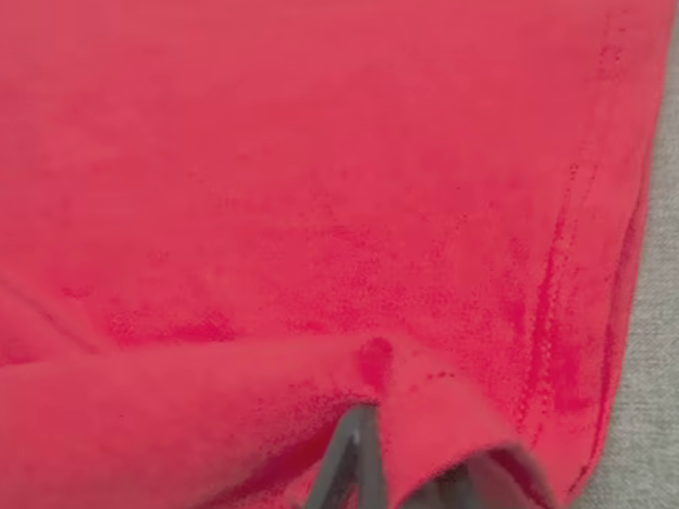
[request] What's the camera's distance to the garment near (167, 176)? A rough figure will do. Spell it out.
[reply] Twenty-four centimetres
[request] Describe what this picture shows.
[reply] A close-up of a red piece of fabric with stitched edges lying on a grey woven surface, with part of it bunched up near a dark gripper at the bottom.
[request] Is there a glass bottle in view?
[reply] No, there is no glass bottle in view.
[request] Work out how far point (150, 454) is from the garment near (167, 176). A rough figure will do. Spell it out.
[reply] Eleven centimetres
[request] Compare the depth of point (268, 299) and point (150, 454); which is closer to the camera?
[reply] Point (150, 454)
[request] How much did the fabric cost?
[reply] The photo doesn't show its price, so I can't tell.
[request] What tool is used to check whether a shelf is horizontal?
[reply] A spirit level
